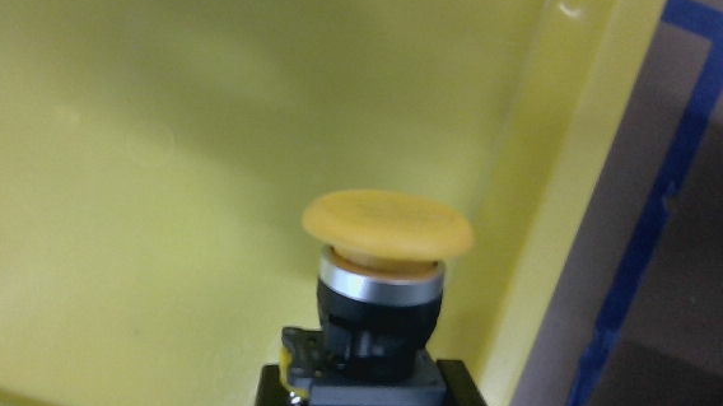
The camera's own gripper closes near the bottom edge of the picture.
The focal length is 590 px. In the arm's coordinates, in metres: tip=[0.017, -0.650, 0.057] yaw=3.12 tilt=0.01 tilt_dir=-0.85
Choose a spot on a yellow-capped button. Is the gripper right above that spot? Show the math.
Yellow-capped button: at (386, 231)
Where the gripper would land: (352, 327)
Offset right in the image: about 0.006 m
Offset up in the image: about 0.049 m
Image right, in the arm's axes = (cos(yaw), sin(yaw)) = (cos(3.12), sin(3.12)) = (-1.000, 0.022)
Image up, in the arm's axes = (-sin(yaw), cos(yaw)) = (-0.022, -1.000)
Move = offset right * image right + offset up * image up = 0.006 * (-1.000, 0.022) + 0.049 * (-0.022, -1.000) = (-0.007, -0.049) m
Goal = tip + move = (0.017, -0.650) + (-0.007, -0.049) = (0.010, -0.699) m
Length of the move = sqrt((-0.007)^2 + (-0.049)^2) = 0.049 m
Lined up (within 0.02 m)? 0.049 >= 0.02, so no
